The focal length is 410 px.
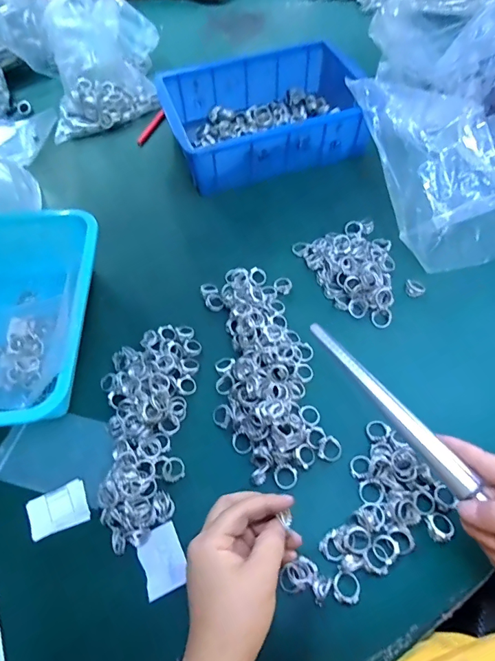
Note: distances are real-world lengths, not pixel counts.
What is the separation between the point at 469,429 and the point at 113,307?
43.2cm

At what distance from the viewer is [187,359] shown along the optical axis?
46.7cm

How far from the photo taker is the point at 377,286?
485 millimetres

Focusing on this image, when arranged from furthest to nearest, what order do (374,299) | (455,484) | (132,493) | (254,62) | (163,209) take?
(254,62) → (163,209) → (374,299) → (132,493) → (455,484)

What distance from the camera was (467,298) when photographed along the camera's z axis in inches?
19.72

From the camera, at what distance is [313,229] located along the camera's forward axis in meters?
0.57

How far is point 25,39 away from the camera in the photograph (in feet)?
2.37

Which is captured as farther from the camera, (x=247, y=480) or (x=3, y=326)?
(x=3, y=326)

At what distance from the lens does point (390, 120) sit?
54.0cm

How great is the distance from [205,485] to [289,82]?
0.66 metres

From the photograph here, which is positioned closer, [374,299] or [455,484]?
[455,484]

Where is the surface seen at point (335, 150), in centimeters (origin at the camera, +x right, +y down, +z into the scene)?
(13.3, -27.3, 62.3)

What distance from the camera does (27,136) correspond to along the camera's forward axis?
0.69m

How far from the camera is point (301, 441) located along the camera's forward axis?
410 millimetres

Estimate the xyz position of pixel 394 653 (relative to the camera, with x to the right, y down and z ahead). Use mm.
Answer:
(117, 256, 326)

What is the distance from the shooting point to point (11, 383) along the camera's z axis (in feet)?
1.47

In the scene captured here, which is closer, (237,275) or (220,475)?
(220,475)

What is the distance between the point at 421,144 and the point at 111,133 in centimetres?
50.0

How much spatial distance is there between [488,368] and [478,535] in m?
0.23

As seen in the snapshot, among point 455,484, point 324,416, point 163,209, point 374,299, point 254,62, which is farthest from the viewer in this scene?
point 254,62

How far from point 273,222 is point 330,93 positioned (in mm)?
313

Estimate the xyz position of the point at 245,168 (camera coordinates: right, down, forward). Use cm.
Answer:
(-0.2, -23.3, 58.9)

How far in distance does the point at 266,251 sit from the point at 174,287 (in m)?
0.13
